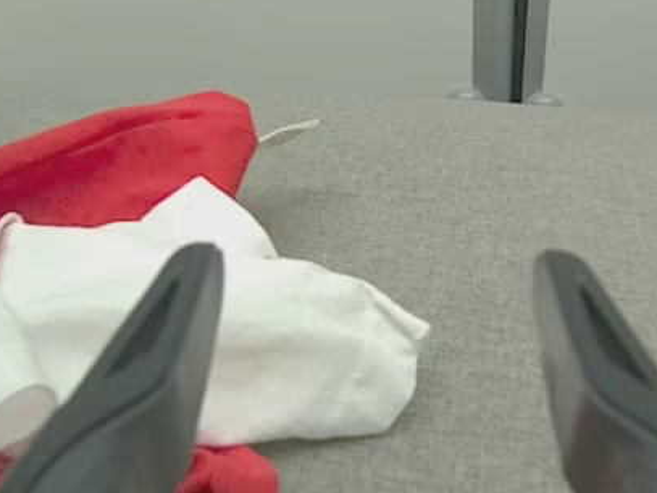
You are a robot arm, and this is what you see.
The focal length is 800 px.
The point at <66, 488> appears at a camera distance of 7 cm.
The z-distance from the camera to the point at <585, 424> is 8 cm.
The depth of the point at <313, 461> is 21 cm.
